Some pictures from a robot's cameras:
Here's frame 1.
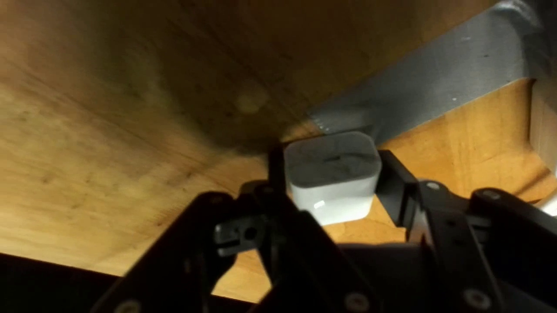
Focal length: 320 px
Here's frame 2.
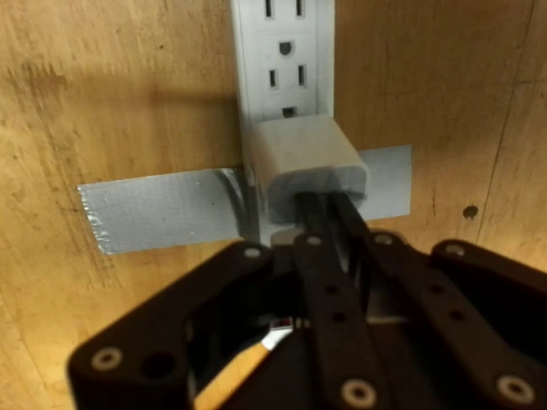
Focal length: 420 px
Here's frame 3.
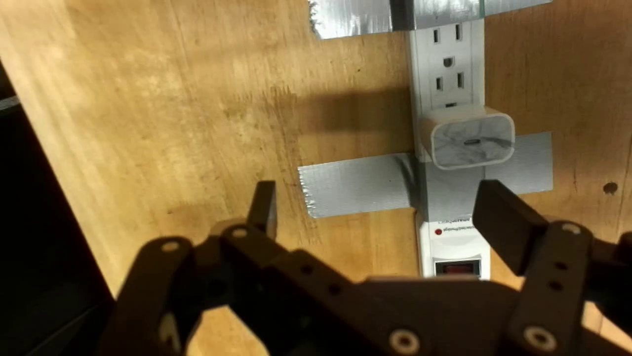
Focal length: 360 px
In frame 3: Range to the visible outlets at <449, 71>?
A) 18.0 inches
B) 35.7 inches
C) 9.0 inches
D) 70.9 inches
C) 9.0 inches
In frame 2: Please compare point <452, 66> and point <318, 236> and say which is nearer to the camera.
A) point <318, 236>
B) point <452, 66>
A) point <318, 236>
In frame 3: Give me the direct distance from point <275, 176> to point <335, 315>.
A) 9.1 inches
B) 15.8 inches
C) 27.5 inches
A) 9.1 inches
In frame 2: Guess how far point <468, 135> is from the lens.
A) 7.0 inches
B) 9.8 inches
B) 9.8 inches
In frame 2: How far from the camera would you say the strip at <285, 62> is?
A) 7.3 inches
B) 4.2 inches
A) 7.3 inches
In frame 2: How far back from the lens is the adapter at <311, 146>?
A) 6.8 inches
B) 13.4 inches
A) 6.8 inches
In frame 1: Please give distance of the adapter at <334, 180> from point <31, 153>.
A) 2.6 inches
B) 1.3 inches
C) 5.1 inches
C) 5.1 inches
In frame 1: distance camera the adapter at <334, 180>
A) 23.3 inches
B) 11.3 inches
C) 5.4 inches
C) 5.4 inches
